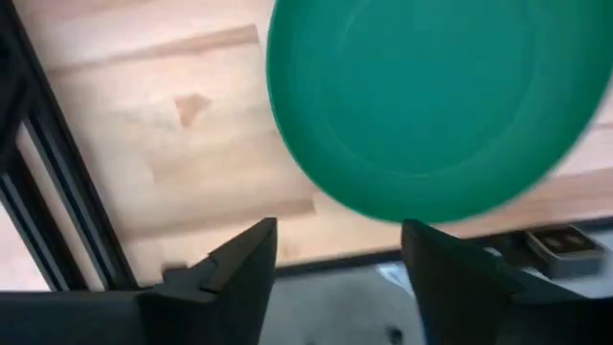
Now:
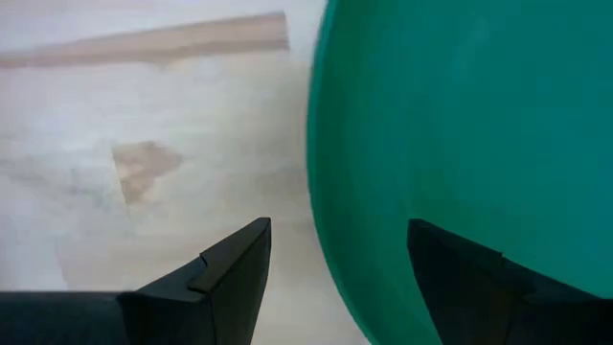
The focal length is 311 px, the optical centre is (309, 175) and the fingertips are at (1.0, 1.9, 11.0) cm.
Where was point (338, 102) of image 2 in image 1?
[281, 67]
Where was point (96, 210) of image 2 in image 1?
[167, 133]
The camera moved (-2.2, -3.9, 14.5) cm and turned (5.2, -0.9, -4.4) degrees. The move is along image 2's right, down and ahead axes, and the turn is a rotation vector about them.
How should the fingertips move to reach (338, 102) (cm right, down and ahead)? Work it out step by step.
In image 1: (281, 67)
Lens distortion: small
With the camera's turn undone = (281, 67) rotated by (-5.2, 0.9, 4.4) degrees = (294, 96)
Parallax in x = 294 − 338 = -44 px
Pixels from centre = 294 − 309 = -15 px
Depth = (focal length × move right − pixels from centre × move ahead) / parallax = (311 × (-2.2) − (-15) × 14.5) / (-44) = (-684.2 − (-217.5)) / (-44) = -466.7 / (-44) = 10.6 cm
Right of the camera = (x − centre x) × depth / focal length = (338 − 309) × 10.6 / 311 = 1.0 cm
Down from the camera = (y − centre y) × depth / focal length = (102 − 175) × 10.6 / 311 = -2.5 cm
Offset = (right, down, depth) − fingertips = (1.0, -2.5, 10.6) − (1.0, 1.9, 11.0) = (0.0, -4.4, -0.4) cm
Between the fingers? no
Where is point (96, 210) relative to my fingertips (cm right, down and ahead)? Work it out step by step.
In image 1: (167, 133)
Lens distortion: small
With the camera's turn undone = (167, 133) rotated by (-5.2, 0.9, 4.4) degrees = (177, 151)
Parallax in x = 177 − 96 = 81 px
Pixels from centre = 177 − 309 = -132 px
Depth = (focal length × move right − pixels from centre × move ahead) / parallax = (311 × (-2.2) − (-132) × 14.5) / 81 = (-684.2 − (-1914)) / 81 = 1229.8 / 81 = 15.2 cm
Right of the camera ≈ -10.6 cm
Down from the camera ≈ 1.7 cm
Offset = (right, down, depth) − fingertips = (-10.6, 1.7, 15.2) − (1.0, 1.9, 11.0) = (-11.6, -0.2, 4.2) cm
Between the fingers? no
